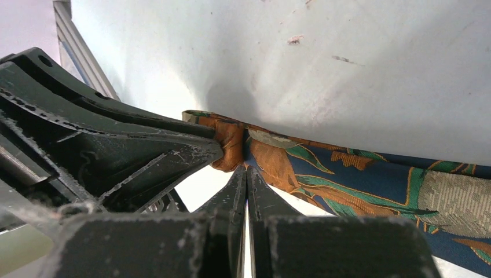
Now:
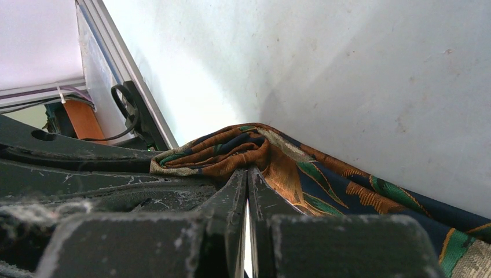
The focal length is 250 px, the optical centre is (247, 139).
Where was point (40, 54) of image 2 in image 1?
hidden
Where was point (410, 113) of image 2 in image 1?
[254, 78]
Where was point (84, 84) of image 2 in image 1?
hidden
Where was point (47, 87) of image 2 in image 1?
hidden
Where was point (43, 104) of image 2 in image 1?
hidden
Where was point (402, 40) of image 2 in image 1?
[242, 39]
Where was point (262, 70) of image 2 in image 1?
[188, 70]
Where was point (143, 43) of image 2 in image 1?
[114, 64]
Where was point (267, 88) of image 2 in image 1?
[192, 80]
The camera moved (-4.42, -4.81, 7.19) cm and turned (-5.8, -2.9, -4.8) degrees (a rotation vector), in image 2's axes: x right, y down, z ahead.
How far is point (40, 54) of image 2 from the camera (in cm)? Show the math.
Match in image 1: hidden, so can't triangulate
Depth by eye ≈ 46.3 cm
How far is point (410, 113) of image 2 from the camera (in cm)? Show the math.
Match in image 1: (254, 78)
Lens distortion: small
Corrected for the turn = (254, 78) rotated by (5.8, 2.9, 4.8) degrees = (273, 52)
Shift in x = 273 − 410 = -137 px
Pixels from centre = 273 − 247 = 26 px
Depth = (focal length × move right − pixels from centre × move ahead) / shift = (250 × (-4.42) − 26 × 7.19) / (-137) = (-1105 − 186.94) / (-137) = -1291.94 / (-137) = 9.4 cm
